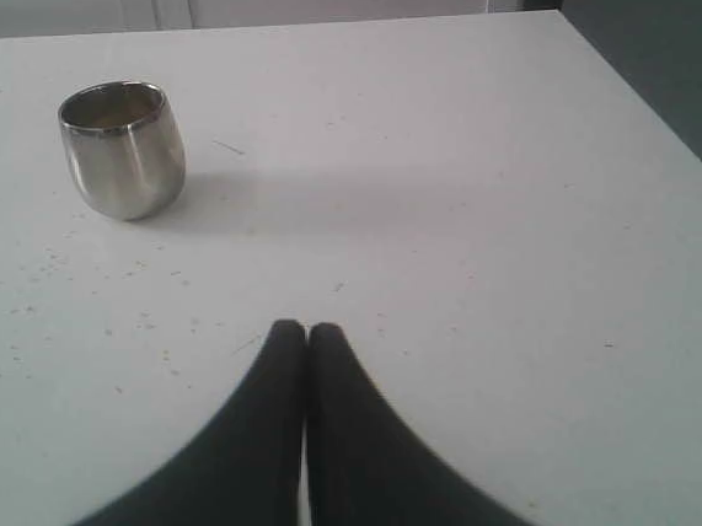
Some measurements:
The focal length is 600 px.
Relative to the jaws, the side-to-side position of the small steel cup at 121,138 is 11.0 centimetres to the left.
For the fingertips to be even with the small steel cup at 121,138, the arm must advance 26.1 centimetres.
